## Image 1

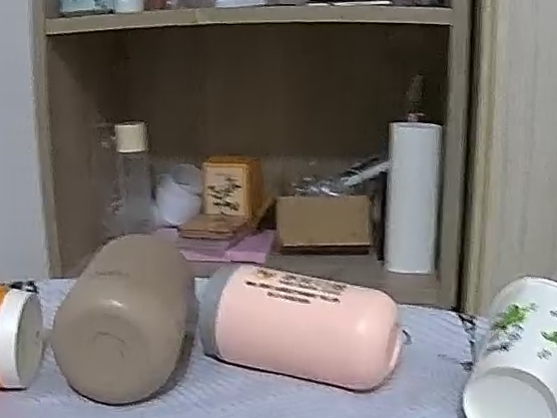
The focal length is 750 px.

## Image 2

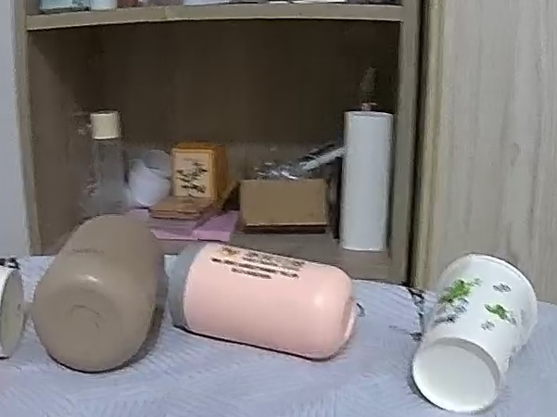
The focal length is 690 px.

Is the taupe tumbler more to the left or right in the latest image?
Left.
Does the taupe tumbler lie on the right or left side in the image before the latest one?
Left.
